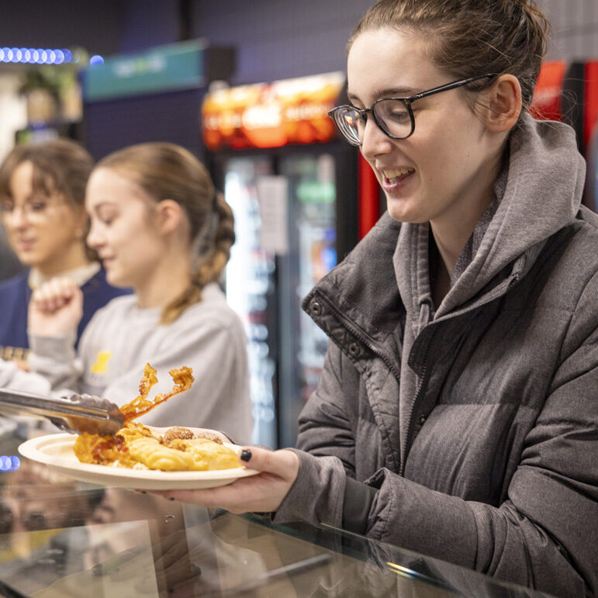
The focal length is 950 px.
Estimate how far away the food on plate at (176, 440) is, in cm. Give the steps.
Edge pixels: (73, 448), (240, 461)
Real span: about 23.5 cm
Apparent span = sqrt((240 - 73)^2 + (461 - 448)^2) = 168 px
Depth = focal length * real span / apparent span = 950 * 23.5 / 168 = 132.9 cm
